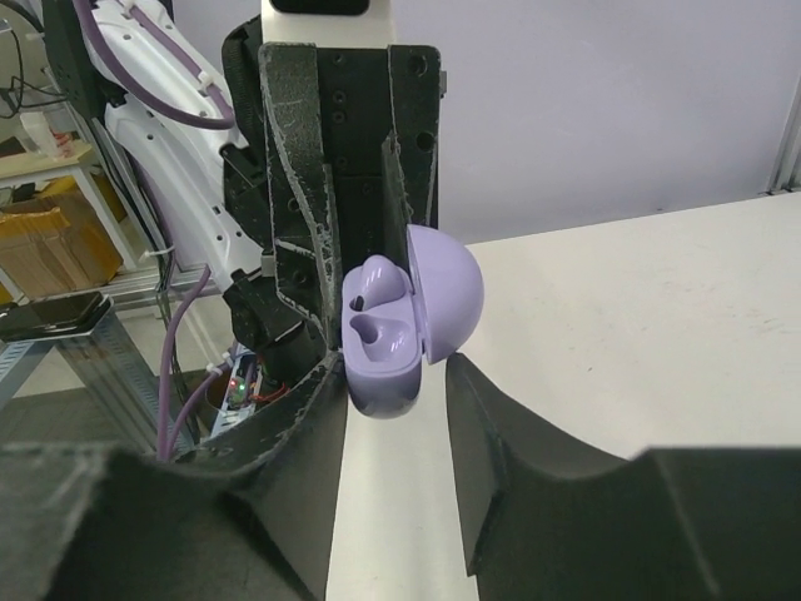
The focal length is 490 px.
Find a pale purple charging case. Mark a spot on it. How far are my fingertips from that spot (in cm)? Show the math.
Where the fingertips would meet: pixel (397, 361), depth ≈ 14.9 cm
Pale purple charging case: pixel (398, 318), depth ≈ 12.7 cm
Forward = object depth − fingertip depth = 12.7 − 14.9 = -2.2 cm
Right of the fingertips ≈ 0.0 cm
Down from the fingertips ≈ -1.4 cm
Straight-line distance = √(forward² + right² + down²) = √((-2.2)² + 0.0² + (-1.4)²) = 2.6 cm
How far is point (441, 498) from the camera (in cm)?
41.1
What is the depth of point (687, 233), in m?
0.675
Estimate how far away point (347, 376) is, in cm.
12.4
